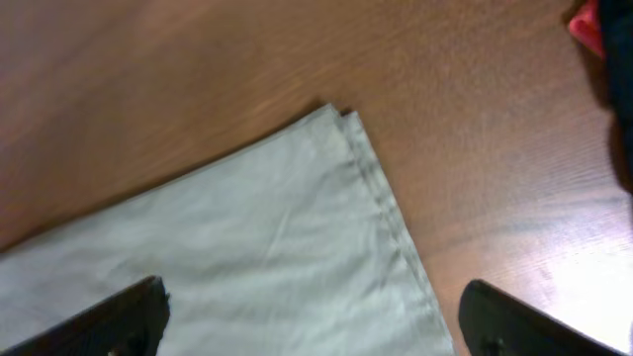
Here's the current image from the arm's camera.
fingertips to the cloth near <271, 237>, forward component along the approach axis only in cm? 16.1 centimeters
Whether the cloth near <271, 237> is to the gripper's right. No
